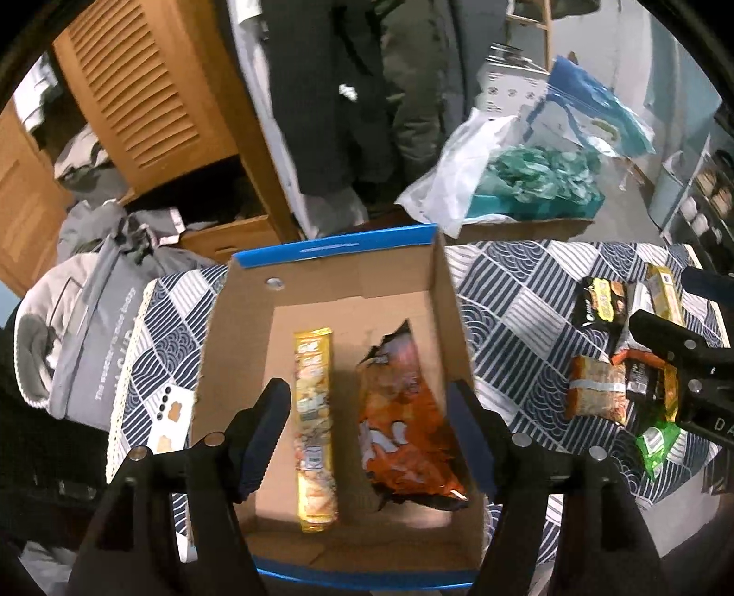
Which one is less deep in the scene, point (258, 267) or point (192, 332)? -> Point (258, 267).
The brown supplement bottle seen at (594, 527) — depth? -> Can't see any brown supplement bottle.
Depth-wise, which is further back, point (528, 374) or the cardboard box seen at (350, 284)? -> The cardboard box seen at (350, 284).
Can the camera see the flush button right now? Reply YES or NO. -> NO.
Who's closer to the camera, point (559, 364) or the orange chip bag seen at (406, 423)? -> The orange chip bag seen at (406, 423).
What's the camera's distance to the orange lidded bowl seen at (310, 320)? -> Not in view.
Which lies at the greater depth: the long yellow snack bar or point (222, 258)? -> Point (222, 258).
